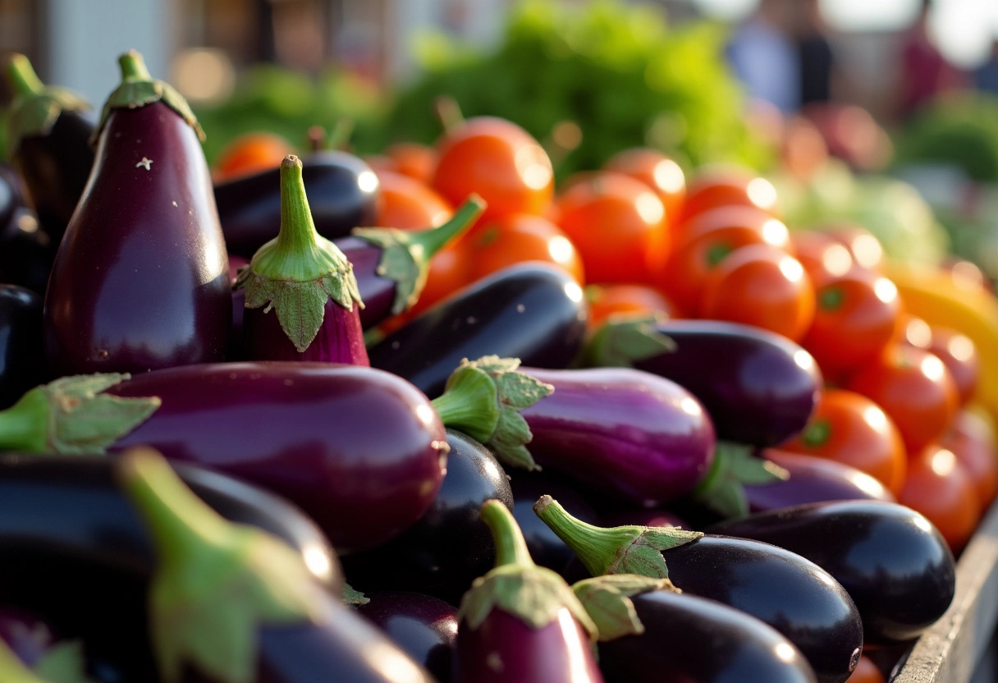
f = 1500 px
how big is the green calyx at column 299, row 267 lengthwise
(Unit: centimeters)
8 cm
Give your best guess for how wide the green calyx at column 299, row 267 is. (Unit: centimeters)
5 cm
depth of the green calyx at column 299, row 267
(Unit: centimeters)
65 cm
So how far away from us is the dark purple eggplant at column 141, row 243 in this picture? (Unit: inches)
25 in
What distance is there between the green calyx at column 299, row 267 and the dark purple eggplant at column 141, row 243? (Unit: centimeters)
7 cm
